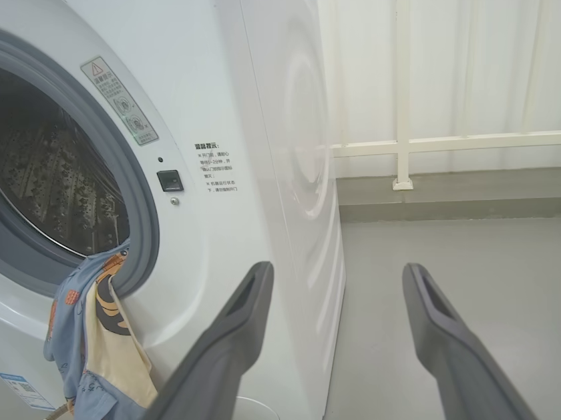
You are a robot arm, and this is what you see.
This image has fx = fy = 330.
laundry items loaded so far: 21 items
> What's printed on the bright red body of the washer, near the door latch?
The washer body is white, not red, and it has a few lines of dark Chinese text near the latch.
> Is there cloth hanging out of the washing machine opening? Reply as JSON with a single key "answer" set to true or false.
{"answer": true}
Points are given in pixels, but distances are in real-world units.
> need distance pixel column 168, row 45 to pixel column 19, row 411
About 82.4cm.
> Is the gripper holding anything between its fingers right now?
No, nothing held
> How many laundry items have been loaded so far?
21 items
